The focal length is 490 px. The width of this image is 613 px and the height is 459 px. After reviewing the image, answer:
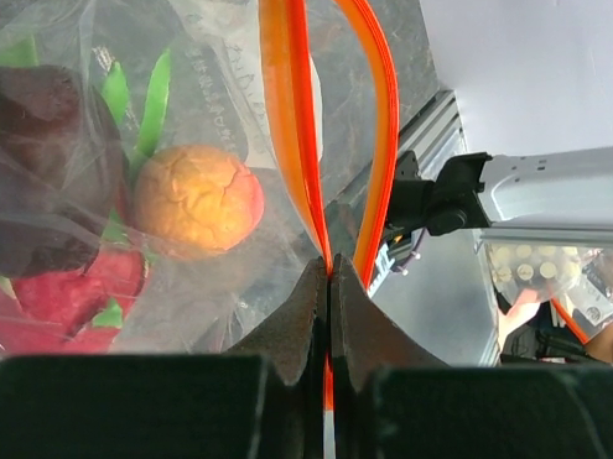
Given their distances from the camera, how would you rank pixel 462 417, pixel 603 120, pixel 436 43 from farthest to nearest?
pixel 436 43 → pixel 603 120 → pixel 462 417

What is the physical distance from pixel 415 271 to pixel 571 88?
374 mm

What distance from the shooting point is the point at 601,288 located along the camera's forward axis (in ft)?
2.880

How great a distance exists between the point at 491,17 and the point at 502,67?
0.269 feet

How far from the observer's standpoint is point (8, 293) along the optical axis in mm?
275

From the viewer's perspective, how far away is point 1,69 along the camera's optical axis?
29.7 centimetres

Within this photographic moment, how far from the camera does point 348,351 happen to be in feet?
0.259

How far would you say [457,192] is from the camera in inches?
21.16

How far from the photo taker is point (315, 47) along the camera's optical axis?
0.529m

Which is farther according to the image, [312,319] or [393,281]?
[393,281]

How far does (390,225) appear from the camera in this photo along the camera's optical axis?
0.622 meters

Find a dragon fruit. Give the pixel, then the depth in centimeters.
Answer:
(56, 297), 27.1 centimeters

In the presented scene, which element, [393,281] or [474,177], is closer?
[474,177]

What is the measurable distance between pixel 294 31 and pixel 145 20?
28.4 centimetres

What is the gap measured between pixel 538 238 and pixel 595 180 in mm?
451

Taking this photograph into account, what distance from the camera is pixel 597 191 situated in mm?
450

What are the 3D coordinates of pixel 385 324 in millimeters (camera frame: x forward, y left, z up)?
(93, -15, -18)

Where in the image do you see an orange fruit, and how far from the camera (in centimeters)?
(198, 198), 27.4 centimeters

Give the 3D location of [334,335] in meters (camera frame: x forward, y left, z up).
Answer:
(0.090, -0.005, -0.020)

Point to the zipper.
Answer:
(285, 68)
